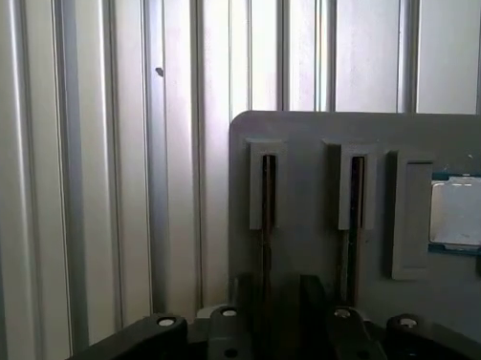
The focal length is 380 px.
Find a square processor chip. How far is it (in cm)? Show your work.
Pixel: (470, 205)
Opposite edges: (468, 254), (472, 175)
Apparent size = √((472 - 468)² + (254 - 175)²) = 79 px
True size ≈ 3.7 cm
Distance from the camera = focal length · true size / apparent size = 380 · 3.7 / 79 = 17.8 cm
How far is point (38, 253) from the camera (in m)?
0.18
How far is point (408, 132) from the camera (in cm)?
17.2
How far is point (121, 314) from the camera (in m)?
0.18
